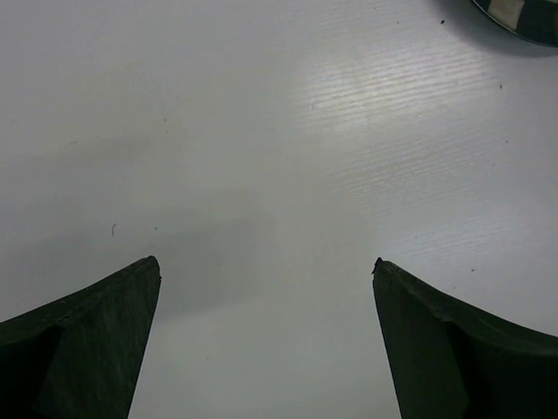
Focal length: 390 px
Need depth of the spot at pixel (x=148, y=352) from the camera. Reply in plain English.
Answer: Depth: 33.1 cm.
Find the depth of the spot at pixel (x=123, y=183). Reply in plain English.
Answer: Around 30.2 cm.
What's the camera depth reading for the spot at pixel (x=459, y=99)? Reply in plain English.
Answer: The camera is 30.7 cm from the spot at pixel (x=459, y=99).
How far apart, point to point, are the spot at pixel (x=238, y=69) and the spot at pixel (x=123, y=183)? Reply in plain English.
Answer: 12.3 cm
